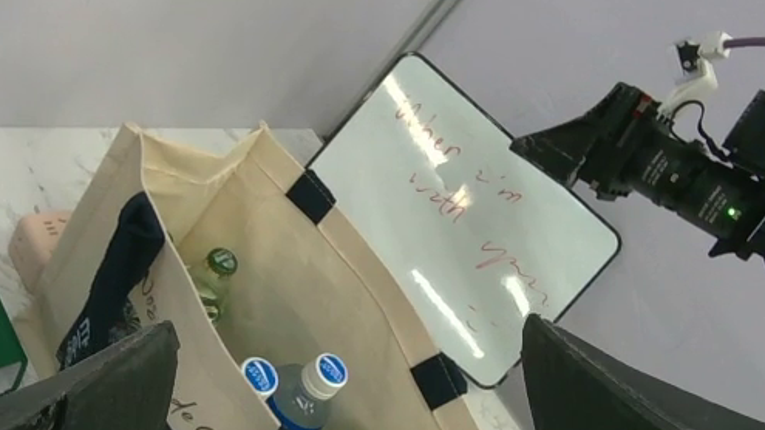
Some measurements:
Going to the green bottle at (x=210, y=277) and then back again, does the gripper move rightward first, in the camera's view?
No.

Drag the green bottle at (x=210, y=277) horizontally toward the nearest side edge of the frame. Which of its sides is at the back, right or left?
Right.

